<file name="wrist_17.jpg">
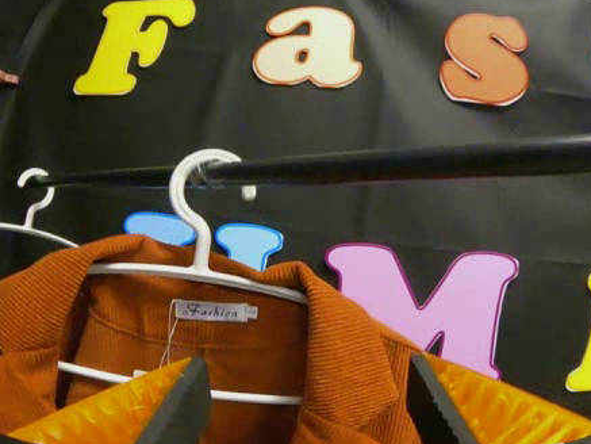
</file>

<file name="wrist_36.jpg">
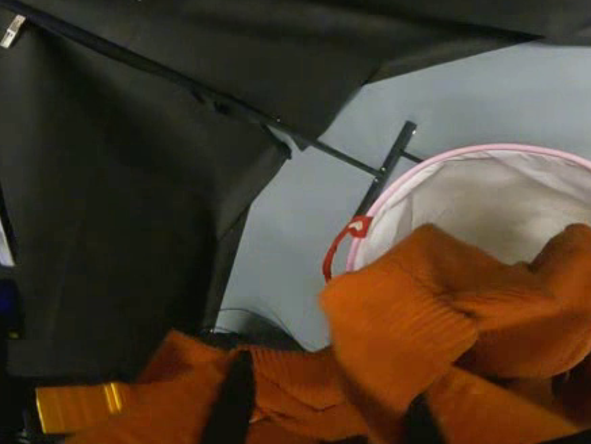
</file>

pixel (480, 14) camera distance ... 706 millimeters
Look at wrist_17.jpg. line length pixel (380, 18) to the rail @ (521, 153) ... 838 millimeters
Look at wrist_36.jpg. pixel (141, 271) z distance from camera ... 1225 millimeters
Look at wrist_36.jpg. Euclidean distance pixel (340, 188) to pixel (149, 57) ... 657 millimeters
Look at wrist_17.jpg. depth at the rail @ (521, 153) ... 162 millimeters
